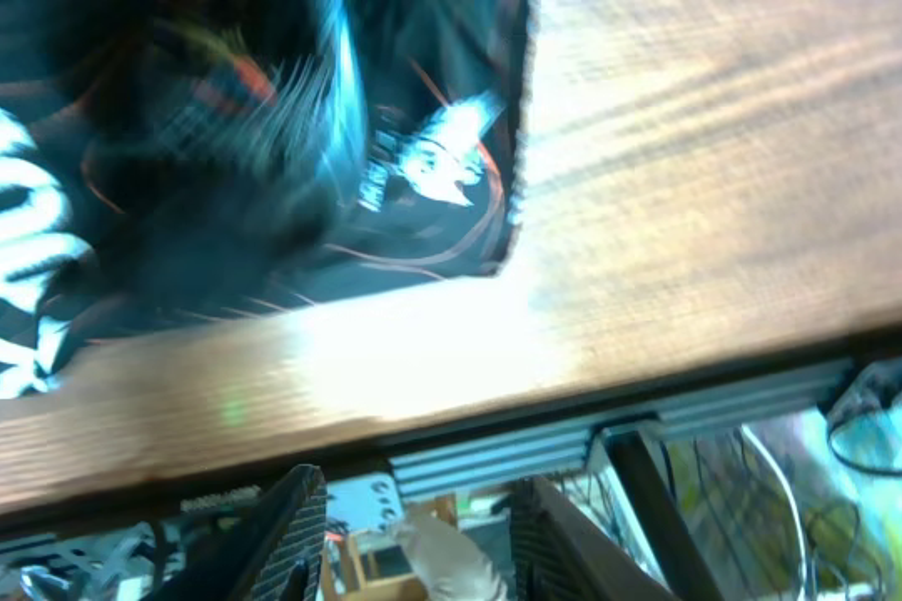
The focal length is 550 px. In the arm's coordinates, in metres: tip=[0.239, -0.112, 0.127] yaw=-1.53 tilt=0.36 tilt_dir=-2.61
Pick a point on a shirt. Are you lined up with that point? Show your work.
Shirt: at (187, 184)
Where the gripper would land: (359, 159)
Offset right in the image ≈ -0.056 m
Offset up in the image ≈ -0.005 m
Image right, in the arm's axes = (cos(yaw), sin(yaw)) = (cos(-1.53), sin(-1.53)) = (0.041, -0.999)
Image up, in the arm's axes = (-sin(yaw), cos(yaw)) = (0.999, 0.041)
Move = offset right × image right + offset up × image up = -0.056 × (0.041, -0.999) + (-0.005) × (0.999, 0.041) = (-0.007, 0.056) m
Goal = tip + move = (0.239, -0.112) + (-0.007, 0.056) = (0.232, -0.056) m
Distance to move = √((-0.007)² + 0.056²) = 0.056 m
Lined up (within 0.02 m)? 0.056 ≥ 0.02, so no
